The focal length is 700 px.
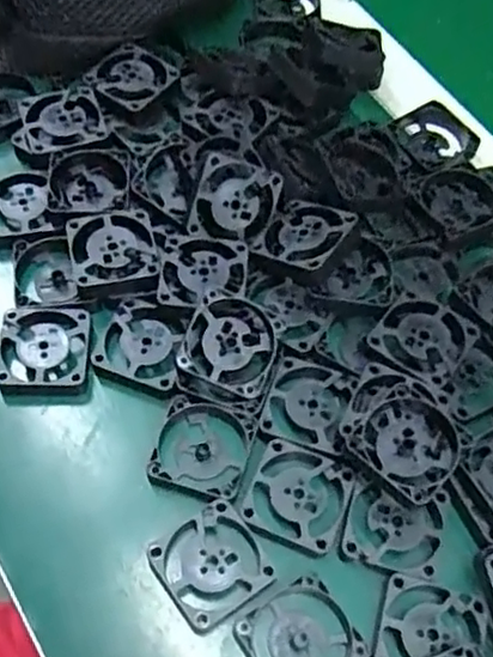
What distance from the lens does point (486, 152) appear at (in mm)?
401

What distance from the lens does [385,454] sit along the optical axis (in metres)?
0.29

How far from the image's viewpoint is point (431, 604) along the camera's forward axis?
0.887 ft

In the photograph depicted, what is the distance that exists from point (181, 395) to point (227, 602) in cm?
9.2

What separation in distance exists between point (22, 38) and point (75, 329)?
18.5cm

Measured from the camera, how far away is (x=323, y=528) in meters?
0.28

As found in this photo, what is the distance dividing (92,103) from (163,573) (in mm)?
249

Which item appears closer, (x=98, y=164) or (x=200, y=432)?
(x=200, y=432)

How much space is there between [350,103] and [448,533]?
247 mm

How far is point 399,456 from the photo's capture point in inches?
11.39

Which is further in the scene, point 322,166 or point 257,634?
point 322,166

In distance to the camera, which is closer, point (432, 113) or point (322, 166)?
point (322, 166)

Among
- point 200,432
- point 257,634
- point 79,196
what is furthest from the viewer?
point 79,196

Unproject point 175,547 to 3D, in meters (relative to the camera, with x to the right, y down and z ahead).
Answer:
(-0.029, 0.089, 0.277)

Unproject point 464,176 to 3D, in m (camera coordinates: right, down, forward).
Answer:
(0.116, -0.079, 0.387)

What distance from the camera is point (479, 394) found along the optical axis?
32.3cm

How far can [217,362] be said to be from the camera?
1.046 feet

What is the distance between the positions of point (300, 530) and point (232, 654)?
56 millimetres

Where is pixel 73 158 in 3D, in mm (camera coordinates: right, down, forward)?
(-88, -85, 369)

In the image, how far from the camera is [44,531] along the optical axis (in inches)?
11.31

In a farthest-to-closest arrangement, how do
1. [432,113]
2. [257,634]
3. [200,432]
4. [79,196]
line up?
1. [432,113]
2. [79,196]
3. [200,432]
4. [257,634]

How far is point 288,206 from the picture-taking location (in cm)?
35.4

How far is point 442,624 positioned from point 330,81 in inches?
11.33
